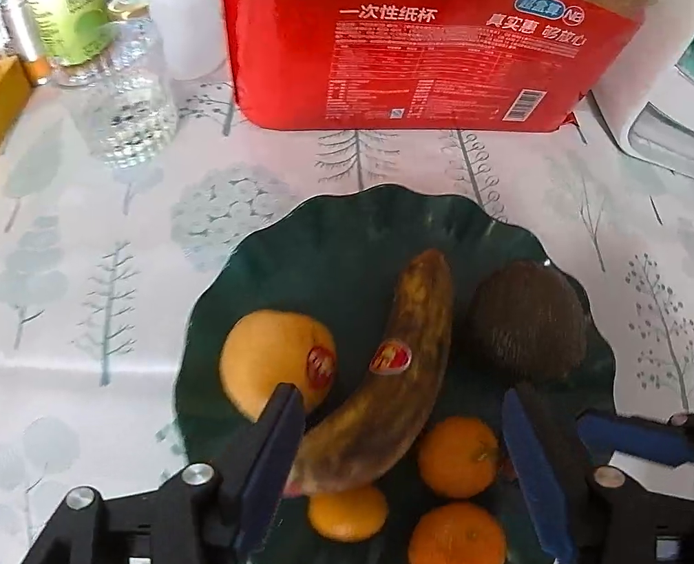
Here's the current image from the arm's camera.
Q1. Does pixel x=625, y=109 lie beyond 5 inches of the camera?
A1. yes

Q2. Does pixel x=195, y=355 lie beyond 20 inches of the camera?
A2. no

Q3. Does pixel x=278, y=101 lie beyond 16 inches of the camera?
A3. no

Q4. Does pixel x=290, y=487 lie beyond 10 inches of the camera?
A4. no

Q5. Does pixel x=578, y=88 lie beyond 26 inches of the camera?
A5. no

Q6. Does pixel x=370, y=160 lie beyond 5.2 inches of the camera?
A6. yes

